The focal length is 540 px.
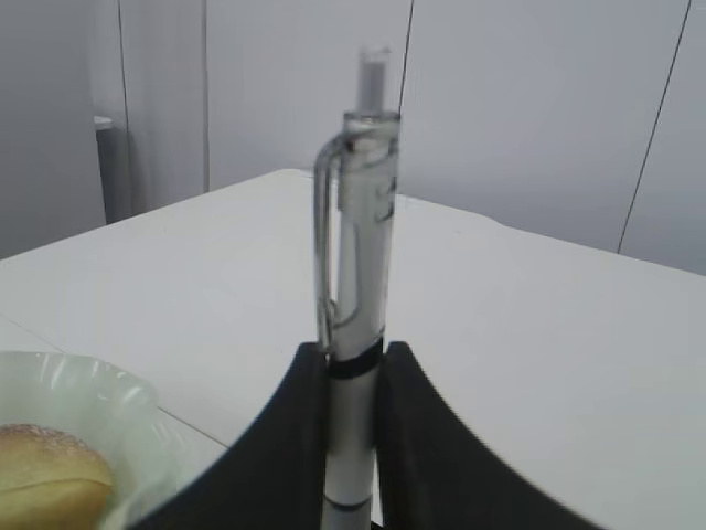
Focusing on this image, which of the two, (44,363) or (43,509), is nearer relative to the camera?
(43,509)

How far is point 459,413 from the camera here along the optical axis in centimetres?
44.0

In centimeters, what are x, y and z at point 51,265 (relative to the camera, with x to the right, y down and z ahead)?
(-35.1, 2.5, 63.2)

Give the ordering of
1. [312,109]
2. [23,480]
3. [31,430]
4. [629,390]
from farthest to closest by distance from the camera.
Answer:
[312,109]
[629,390]
[31,430]
[23,480]

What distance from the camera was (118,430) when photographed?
13.86 inches

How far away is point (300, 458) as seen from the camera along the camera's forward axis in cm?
7.5

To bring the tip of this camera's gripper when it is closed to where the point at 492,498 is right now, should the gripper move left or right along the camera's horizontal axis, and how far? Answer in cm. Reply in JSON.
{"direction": "right", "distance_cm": 1.7}

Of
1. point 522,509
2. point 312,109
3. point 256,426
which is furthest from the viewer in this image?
point 312,109

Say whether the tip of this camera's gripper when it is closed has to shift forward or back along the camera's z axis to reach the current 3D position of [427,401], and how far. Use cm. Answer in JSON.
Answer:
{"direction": "back", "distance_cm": 3.0}

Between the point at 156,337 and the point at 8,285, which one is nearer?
the point at 156,337

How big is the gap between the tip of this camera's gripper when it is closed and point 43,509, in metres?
0.254

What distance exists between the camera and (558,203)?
2.951ft

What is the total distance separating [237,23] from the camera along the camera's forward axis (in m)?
1.091

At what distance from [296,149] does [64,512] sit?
2.911 feet

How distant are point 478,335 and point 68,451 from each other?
1.231 ft

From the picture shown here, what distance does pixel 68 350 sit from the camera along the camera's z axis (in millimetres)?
484

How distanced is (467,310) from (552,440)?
194 millimetres

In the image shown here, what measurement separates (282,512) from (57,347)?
49.9 cm

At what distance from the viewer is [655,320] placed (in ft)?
1.967

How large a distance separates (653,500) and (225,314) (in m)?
0.396

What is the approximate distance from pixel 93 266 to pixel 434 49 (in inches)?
24.73

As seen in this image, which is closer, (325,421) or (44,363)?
(325,421)

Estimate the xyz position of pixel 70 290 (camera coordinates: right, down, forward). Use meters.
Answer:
(-0.303, 0.050, 0.580)

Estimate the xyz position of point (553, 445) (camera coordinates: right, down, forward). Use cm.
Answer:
(15.0, 15.2, 41.4)

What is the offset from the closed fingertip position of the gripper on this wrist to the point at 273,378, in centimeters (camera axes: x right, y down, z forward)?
(-6.9, 8.9, 34.3)

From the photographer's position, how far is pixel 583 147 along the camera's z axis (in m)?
0.856

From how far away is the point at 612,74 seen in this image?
31.69 inches
